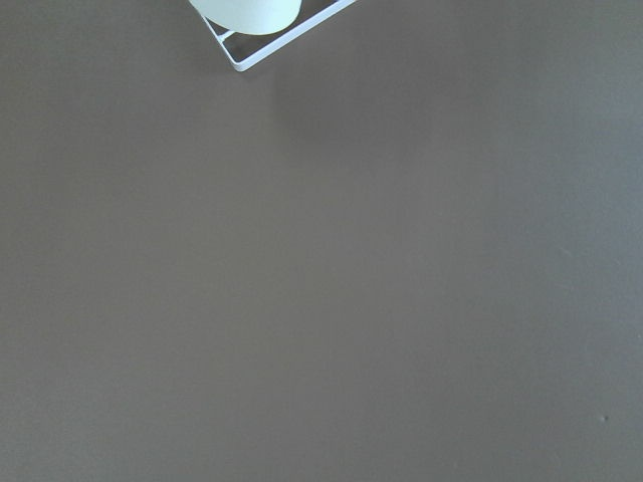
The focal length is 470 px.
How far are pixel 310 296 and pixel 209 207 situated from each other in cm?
9.9

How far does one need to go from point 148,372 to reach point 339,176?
198mm

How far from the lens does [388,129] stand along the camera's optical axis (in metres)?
0.35

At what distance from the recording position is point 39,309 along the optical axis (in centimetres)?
33.4

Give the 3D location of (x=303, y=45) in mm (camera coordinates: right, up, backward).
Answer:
(-13, 147, -348)

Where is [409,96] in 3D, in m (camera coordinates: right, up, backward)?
(0.066, 0.110, -0.351)

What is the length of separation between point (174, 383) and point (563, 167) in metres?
0.33

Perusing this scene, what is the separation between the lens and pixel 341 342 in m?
0.34

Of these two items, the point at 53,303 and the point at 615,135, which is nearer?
the point at 53,303

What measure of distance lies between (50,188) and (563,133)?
0.38 metres

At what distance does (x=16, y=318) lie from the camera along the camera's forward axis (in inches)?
13.10

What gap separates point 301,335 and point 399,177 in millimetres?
138

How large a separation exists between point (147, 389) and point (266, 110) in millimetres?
219

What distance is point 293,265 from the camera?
0.34 meters

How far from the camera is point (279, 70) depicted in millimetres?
346

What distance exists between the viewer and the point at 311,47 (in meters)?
0.35

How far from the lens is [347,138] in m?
0.35

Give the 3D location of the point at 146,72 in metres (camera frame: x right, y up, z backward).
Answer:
(-0.129, 0.126, -0.342)

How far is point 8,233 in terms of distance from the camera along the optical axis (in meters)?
0.34

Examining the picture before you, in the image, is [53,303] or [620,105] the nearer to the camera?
[53,303]
